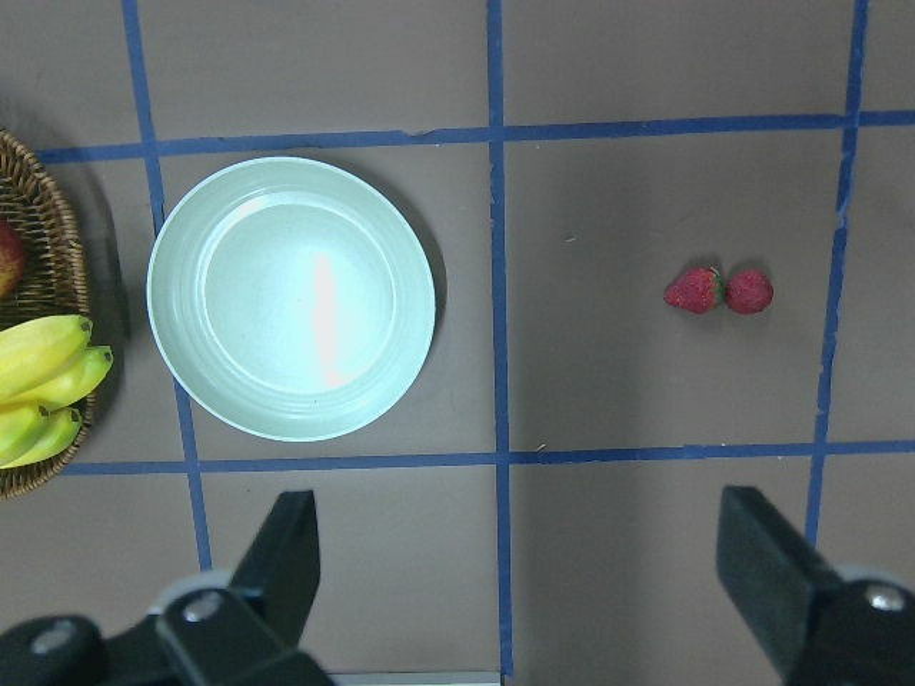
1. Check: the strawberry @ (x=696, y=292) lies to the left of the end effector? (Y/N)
N.
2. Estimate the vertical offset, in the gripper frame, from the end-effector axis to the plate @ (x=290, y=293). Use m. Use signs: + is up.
+0.006
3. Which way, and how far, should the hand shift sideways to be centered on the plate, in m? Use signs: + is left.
+0.146
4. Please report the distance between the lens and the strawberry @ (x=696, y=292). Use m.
0.453
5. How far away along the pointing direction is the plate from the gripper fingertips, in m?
0.324
